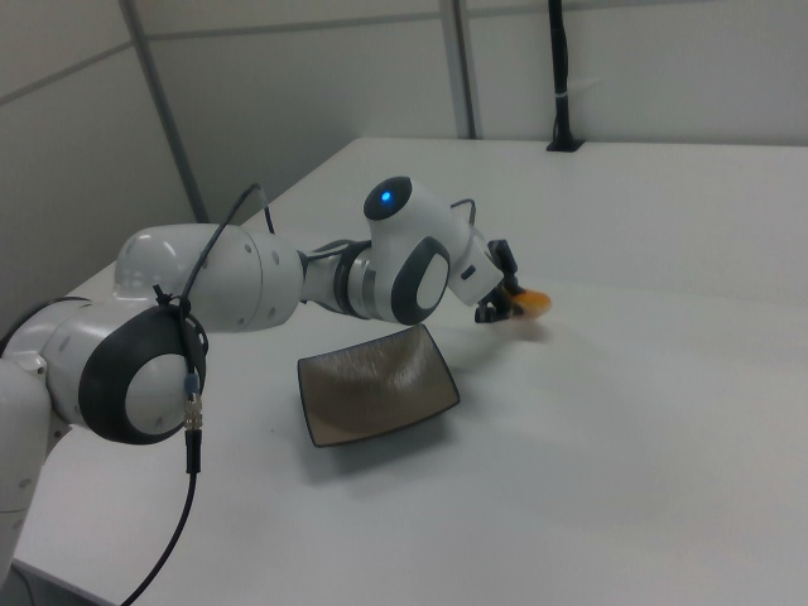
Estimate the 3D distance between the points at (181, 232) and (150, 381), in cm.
16.1
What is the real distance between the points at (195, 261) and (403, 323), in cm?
31.9
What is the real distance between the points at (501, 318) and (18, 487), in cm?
70.1
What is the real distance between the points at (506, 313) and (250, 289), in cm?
50.6
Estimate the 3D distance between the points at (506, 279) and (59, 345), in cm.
67.1
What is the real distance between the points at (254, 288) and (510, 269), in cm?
52.6
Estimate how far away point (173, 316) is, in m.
0.67
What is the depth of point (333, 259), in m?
0.98
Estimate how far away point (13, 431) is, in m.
0.59
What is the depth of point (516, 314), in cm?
117.6
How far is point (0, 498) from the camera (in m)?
0.59
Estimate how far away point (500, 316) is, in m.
1.12
